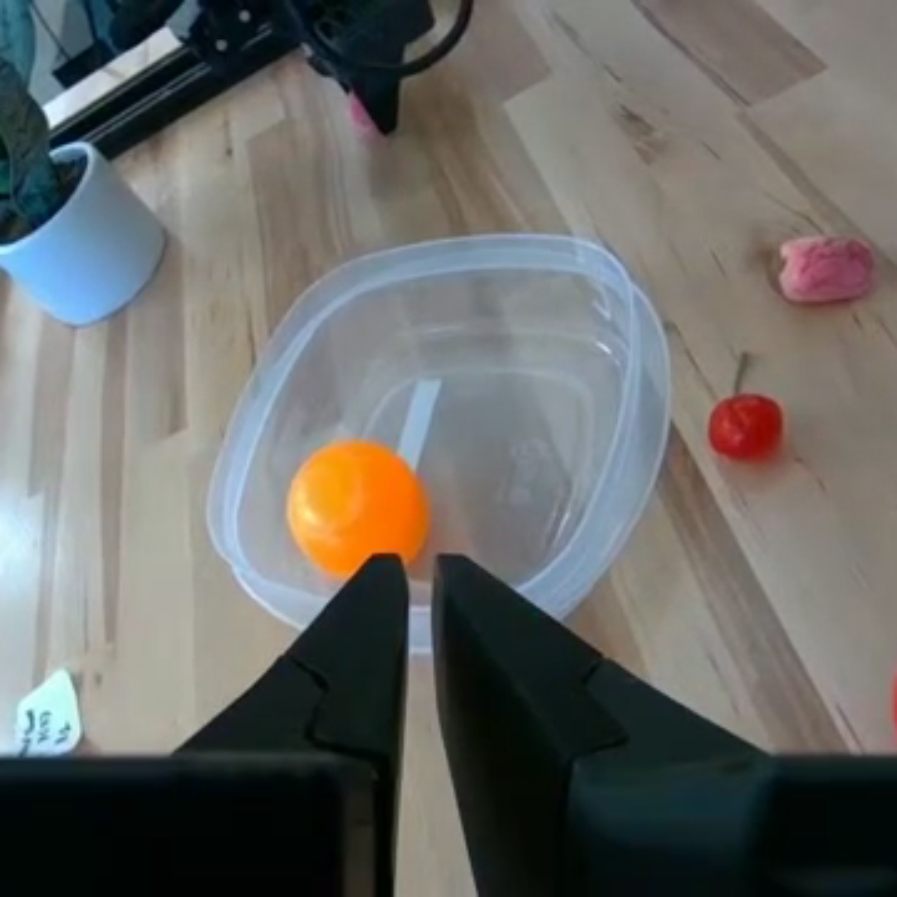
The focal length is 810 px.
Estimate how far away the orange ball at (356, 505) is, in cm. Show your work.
Actual size ~ 5.1 cm
Opposite edges: (290, 520), (421, 491)
Size in pixels = sqrt((421 - 290)**2 + (520 - 491)**2) = 134 px
Depth = focal length * actual size / size in pixels = 810 * 5.1 / 134 = 30.8 cm
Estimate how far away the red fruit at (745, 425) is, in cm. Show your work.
Actual size ~ 2.2 cm
Opposite edges: (745, 394), (745, 459)
Size in pixels = 459 - 394 = 65 px
Depth = focal length * actual size / size in pixels = 810 * 2.2 / 65 = 27.4 cm
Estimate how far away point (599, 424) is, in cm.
31.2
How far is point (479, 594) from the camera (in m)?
0.09
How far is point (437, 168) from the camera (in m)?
0.45
